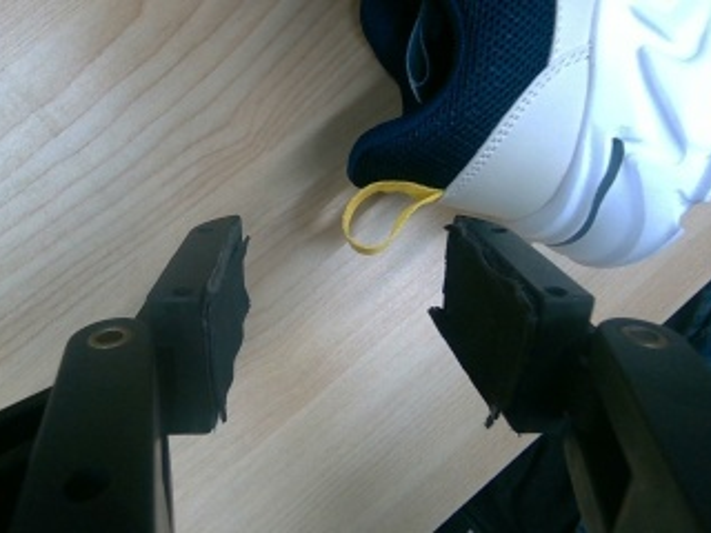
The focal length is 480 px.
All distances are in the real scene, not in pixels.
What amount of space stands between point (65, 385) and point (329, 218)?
5.73 inches

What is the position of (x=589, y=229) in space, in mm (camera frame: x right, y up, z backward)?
(73, 12, -157)

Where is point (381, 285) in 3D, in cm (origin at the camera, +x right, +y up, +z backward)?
(1.0, -0.8, -20.6)

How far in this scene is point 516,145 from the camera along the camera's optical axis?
14.3cm

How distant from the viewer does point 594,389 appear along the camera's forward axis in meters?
0.077

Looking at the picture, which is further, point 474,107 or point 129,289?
point 129,289

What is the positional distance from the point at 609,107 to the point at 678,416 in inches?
4.24

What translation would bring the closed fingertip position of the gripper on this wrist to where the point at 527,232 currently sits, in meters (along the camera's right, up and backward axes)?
(0.056, 0.018, -0.050)

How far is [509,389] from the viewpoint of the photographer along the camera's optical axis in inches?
3.36

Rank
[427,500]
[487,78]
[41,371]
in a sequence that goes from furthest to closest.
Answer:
[427,500]
[41,371]
[487,78]

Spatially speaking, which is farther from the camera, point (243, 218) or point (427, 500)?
point (427, 500)

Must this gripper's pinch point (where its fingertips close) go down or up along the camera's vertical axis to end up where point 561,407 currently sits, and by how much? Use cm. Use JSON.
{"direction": "down", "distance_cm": 1.8}

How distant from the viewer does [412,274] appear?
0.209 meters

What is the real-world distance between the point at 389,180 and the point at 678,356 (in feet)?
0.349

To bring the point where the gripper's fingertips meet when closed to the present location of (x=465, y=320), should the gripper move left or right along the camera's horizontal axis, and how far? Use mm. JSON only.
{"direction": "right", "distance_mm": 22}

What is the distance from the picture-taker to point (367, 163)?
0.162 meters

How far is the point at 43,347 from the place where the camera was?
0.178 m

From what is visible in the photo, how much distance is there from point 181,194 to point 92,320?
0.061 metres

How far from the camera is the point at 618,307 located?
0.232m

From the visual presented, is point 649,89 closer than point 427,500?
Yes

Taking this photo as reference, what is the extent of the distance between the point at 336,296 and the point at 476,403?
8.0cm

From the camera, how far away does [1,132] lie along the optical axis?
0.560 ft

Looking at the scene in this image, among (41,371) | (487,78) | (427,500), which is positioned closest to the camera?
(487,78)

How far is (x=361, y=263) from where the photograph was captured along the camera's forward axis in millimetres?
204

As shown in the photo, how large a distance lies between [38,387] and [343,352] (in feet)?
0.402

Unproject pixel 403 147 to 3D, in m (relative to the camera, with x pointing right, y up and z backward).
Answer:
(0.014, 0.037, -0.151)

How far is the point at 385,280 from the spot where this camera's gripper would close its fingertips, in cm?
9.4
